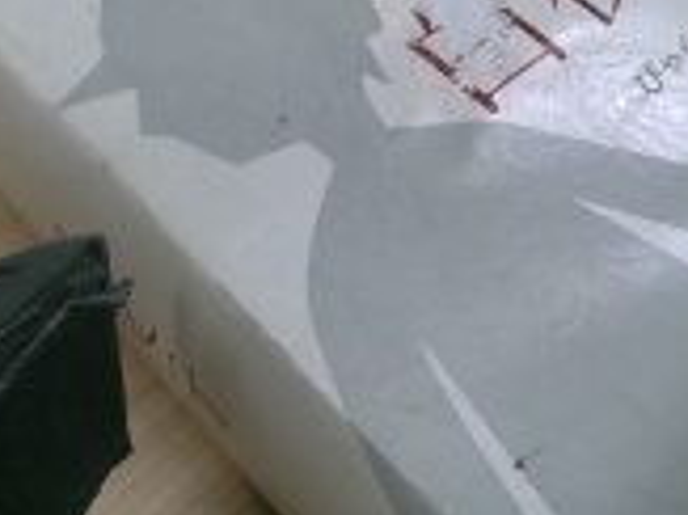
[INFO] depth at pixel column 656, row 48 (centimeters): 13
[INFO] pixel column 673, row 280 camera depth (centimeters): 11
[INFO] pixel column 656, row 82 distance from lens (centimeters): 12
[INFO] distance between pixel column 643, row 187 and pixel column 128, row 365 (centimeters): 8
[INFO] pixel column 128, row 365 to pixel column 643, row 187 depth separation (centimeters): 3
